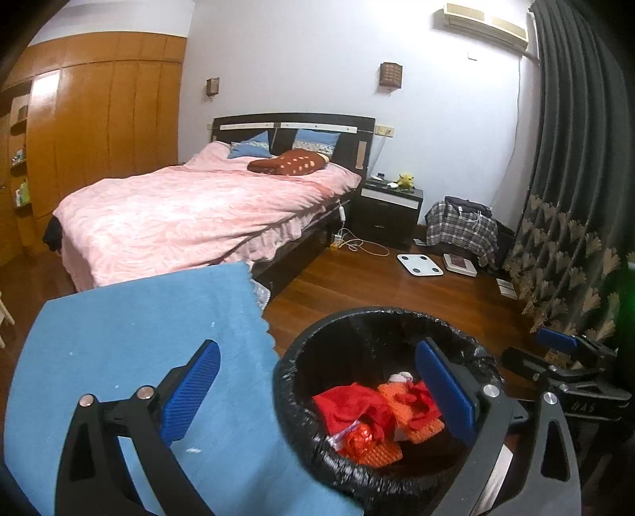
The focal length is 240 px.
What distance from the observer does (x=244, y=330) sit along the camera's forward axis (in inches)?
15.12

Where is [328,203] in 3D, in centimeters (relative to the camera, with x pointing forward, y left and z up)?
(155.0, -7.5, 43.9)

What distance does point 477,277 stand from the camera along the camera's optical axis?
1628 millimetres

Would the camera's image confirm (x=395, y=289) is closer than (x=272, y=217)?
No

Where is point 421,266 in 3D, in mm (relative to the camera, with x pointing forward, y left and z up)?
(1662, -756, 33)

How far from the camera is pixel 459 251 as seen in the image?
1.780 meters

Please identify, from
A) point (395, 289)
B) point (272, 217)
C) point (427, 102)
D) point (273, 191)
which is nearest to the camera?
point (272, 217)

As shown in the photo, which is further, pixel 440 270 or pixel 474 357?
pixel 440 270

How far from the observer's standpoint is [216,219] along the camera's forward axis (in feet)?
2.666

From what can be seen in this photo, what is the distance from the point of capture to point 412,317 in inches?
16.76

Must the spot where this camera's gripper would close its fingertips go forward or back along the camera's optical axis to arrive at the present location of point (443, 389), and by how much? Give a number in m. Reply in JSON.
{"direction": "back", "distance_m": 0.046}

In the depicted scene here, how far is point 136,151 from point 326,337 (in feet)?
11.265

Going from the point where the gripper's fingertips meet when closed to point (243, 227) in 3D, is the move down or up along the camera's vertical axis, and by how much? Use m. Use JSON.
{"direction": "up", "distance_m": 0.199}

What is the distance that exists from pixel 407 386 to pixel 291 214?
38.32 inches

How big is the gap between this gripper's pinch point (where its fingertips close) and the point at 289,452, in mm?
195

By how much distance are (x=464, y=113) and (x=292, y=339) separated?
2159 mm

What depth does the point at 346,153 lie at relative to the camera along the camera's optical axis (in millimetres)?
1970

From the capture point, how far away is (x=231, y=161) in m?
1.930

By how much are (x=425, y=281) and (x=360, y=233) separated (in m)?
0.681

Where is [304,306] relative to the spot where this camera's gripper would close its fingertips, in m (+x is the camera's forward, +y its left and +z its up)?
(1.087, 0.062, -0.146)

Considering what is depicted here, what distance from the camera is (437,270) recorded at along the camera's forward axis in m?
1.625

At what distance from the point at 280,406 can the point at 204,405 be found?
0.102 meters

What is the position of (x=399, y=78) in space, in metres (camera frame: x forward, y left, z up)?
(1.506, -0.704, 1.642)

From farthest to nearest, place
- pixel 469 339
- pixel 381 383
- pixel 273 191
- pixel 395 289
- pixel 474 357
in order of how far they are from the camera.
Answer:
pixel 395 289 → pixel 273 191 → pixel 381 383 → pixel 469 339 → pixel 474 357

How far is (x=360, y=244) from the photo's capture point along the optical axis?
1.896 meters

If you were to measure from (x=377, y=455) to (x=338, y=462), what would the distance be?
0.172m

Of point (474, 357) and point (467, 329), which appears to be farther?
point (467, 329)
